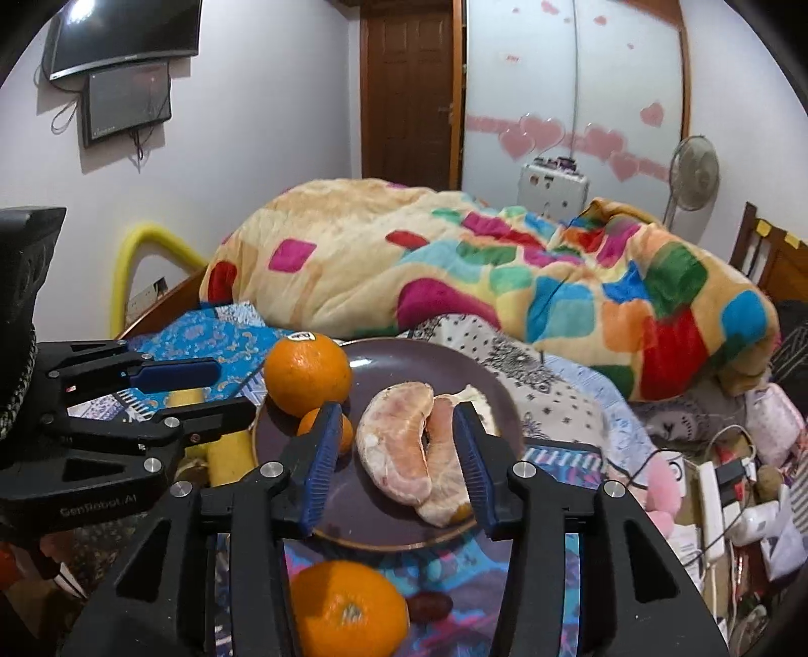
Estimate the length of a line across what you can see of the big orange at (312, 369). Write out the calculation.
Physical span ≈ 6.4 cm
Opposite edges: (266, 387), (347, 357)
Span in pixels = √((347 − 266)² + (387 − 357)²) = 86 px
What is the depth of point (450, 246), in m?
0.561
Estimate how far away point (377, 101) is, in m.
2.099
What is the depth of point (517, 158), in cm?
158.6
